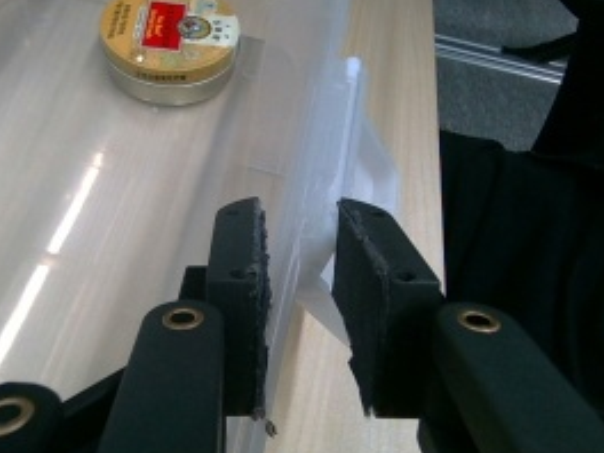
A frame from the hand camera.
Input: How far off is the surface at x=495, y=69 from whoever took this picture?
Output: approximately 1.330 metres
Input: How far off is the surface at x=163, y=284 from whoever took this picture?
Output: approximately 0.201 metres
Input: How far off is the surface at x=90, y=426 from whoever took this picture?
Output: approximately 0.063 metres
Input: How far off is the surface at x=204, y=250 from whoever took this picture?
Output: approximately 0.212 metres
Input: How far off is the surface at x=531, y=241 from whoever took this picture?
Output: approximately 0.341 metres
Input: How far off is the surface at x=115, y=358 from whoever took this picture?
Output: approximately 0.183 metres
